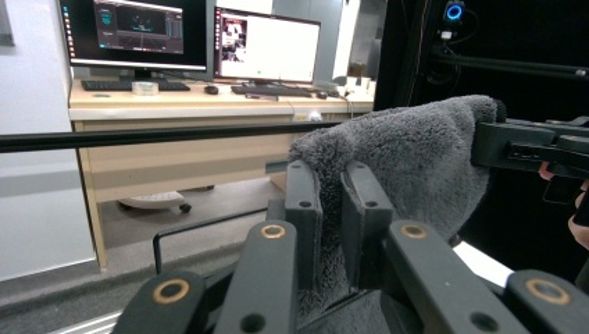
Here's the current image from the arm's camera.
What depth does the camera see the spot at <432, 75> at?
146 cm
Can you tell if the spot at <104, 220> is closer to the camera than the spot at <61, 280>?
no
Can you see whether the spot at <17, 150> or the spot at <184, 113> is farther from the camera?
the spot at <184, 113>
